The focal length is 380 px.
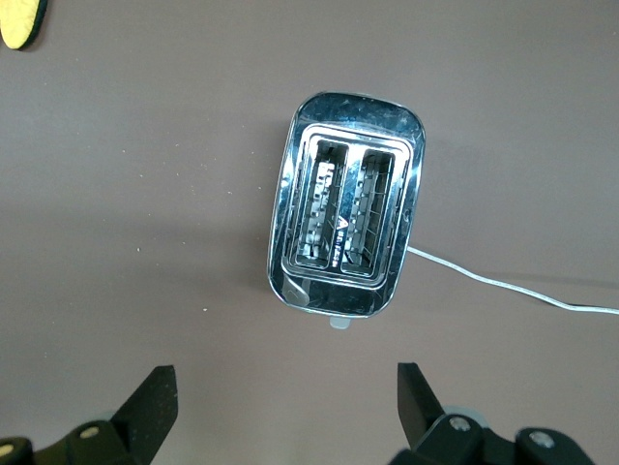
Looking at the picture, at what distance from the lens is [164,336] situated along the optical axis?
61.8 centimetres

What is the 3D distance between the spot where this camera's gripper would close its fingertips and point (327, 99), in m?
0.312

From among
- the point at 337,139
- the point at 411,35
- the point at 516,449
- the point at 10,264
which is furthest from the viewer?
the point at 10,264

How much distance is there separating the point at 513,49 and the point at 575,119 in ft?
0.478

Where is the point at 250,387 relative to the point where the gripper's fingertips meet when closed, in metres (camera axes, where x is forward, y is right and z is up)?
(0.465, -0.092, -0.198)

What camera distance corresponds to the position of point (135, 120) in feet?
1.889

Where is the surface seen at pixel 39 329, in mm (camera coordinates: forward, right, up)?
(617, -454, -159)

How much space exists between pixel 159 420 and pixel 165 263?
0.505m

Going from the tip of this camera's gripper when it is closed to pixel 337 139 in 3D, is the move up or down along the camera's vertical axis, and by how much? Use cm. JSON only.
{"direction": "up", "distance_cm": 16.1}

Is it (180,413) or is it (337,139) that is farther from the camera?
(180,413)

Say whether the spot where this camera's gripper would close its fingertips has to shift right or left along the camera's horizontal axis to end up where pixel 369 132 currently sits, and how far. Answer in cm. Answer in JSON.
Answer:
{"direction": "right", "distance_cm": 7.3}

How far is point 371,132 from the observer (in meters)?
0.401

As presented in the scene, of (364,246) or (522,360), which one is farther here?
(522,360)

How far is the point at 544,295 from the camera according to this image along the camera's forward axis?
60.7 cm

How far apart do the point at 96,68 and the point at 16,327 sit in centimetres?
44.3

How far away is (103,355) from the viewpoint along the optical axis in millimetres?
622

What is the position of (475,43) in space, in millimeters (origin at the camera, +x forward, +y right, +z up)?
(560, 247, 288)

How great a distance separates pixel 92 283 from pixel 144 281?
3.41 inches

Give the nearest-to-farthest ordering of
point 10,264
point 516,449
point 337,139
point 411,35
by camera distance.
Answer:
1. point 516,449
2. point 337,139
3. point 411,35
4. point 10,264

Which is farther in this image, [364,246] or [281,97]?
[281,97]

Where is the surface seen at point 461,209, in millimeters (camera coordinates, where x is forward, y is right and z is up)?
(591, 238, 38)

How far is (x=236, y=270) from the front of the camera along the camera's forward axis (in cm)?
60.4

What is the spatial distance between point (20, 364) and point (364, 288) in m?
0.607

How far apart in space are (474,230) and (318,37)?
15.09 inches

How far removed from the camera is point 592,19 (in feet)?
1.819

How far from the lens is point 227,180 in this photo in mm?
587

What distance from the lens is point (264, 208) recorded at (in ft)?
1.943
